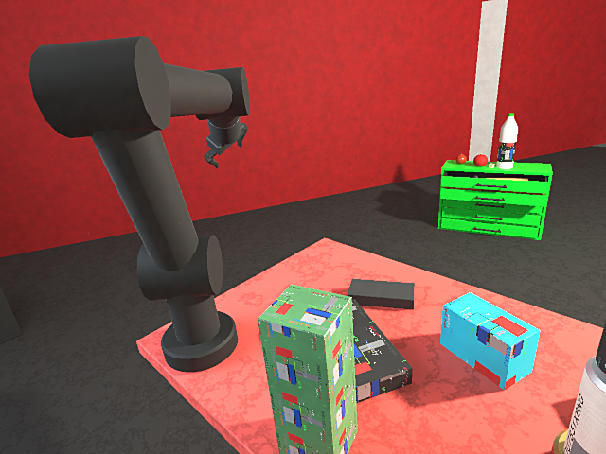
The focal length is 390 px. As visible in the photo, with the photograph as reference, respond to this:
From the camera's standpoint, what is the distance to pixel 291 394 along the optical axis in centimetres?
42.2

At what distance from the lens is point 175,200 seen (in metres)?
0.51

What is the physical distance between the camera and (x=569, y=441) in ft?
1.31

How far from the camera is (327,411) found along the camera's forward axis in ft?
1.33

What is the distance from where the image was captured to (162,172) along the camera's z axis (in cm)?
47.5

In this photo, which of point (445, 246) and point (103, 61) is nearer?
point (103, 61)

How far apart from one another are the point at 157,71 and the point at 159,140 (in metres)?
0.08

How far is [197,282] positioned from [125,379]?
125.9cm

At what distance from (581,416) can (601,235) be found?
2.45m

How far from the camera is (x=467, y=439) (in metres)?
0.48

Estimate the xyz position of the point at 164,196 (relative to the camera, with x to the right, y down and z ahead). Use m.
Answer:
(-0.174, -0.039, 0.489)

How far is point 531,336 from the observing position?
0.53m

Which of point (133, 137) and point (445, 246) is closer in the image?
point (133, 137)

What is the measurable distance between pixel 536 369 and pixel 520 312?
13.9 centimetres

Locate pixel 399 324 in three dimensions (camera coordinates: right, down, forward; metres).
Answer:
(0.170, 0.173, 0.687)

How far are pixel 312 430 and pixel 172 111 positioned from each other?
1.421ft

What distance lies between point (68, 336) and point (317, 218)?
1.72 meters

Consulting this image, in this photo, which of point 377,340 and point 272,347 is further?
point 377,340

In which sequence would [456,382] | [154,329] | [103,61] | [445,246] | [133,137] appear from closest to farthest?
[103,61]
[133,137]
[456,382]
[154,329]
[445,246]

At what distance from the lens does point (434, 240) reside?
243.5 cm

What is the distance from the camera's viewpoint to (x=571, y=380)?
1.791 ft

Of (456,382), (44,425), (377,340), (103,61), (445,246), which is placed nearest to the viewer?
(103,61)

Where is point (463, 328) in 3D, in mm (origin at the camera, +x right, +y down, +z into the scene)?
(238, 151, 578)
